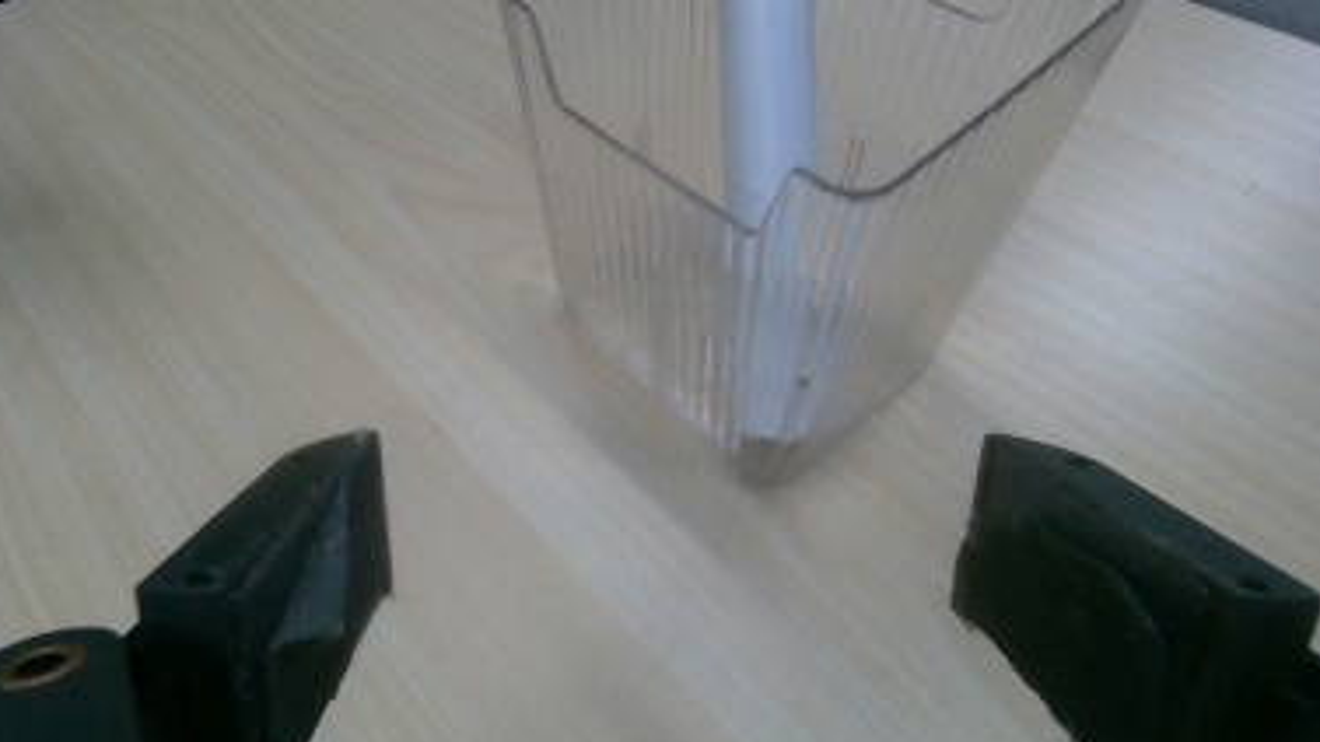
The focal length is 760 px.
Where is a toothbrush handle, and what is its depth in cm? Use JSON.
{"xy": [772, 106], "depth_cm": 18.6}
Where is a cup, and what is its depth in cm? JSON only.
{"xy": [845, 229], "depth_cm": 13.0}
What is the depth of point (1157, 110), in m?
0.312
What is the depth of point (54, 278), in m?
0.275
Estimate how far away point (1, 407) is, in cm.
24.3
